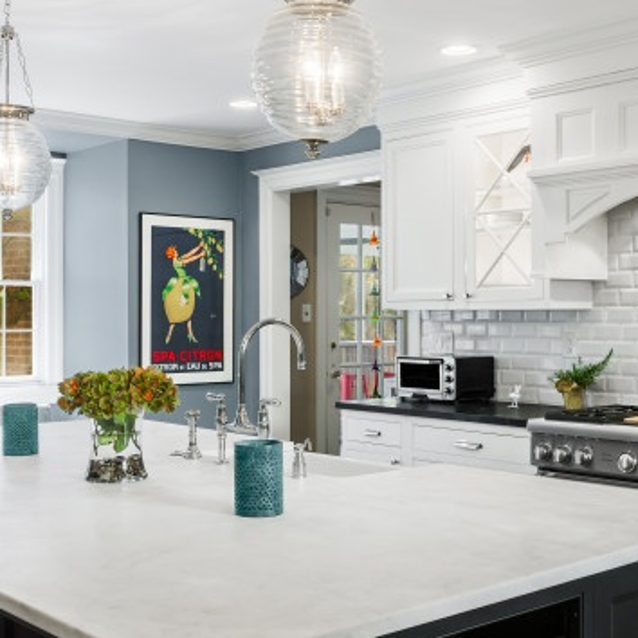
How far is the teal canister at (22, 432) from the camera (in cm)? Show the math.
Endpoints: (20, 402), (20, 455)
Real span ≈ 16.8 cm
Span in pixels = 455 − 402 = 53 px
Focal length ≈ 1030 px
Distance = focal length × real span ÷ span in pixels = 1030 × 16.8 ÷ 53 = 326.5 cm
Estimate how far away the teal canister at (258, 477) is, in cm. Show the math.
Endpoints: (258, 437), (258, 517)
Real span ≈ 17.2 cm
Span in pixels = 517 − 437 = 80 px
Distance = focal length × real span ÷ span in pixels = 1030 × 17.2 ÷ 80 = 221.4 cm
